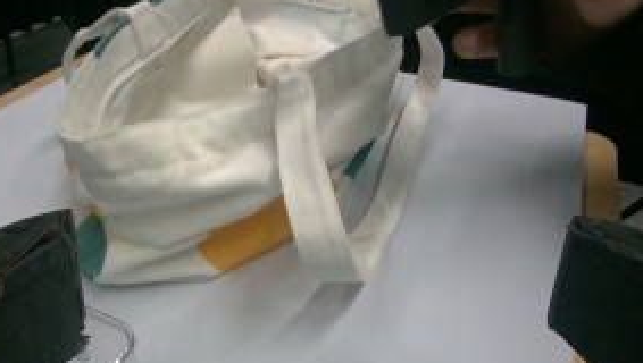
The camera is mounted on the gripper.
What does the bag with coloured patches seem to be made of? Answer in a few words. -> Canvas-like fabric
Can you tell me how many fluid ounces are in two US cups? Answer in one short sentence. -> Two US cups are 16 US fluid ounces.
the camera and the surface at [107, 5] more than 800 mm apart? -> Yes
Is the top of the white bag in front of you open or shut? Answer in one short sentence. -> The top of the bag is open.
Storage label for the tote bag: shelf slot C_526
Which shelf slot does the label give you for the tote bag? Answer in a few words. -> Shelf slot C_526
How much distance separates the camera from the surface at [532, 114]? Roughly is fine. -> 488 mm
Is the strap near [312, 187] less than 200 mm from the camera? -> No
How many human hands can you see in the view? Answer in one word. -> One
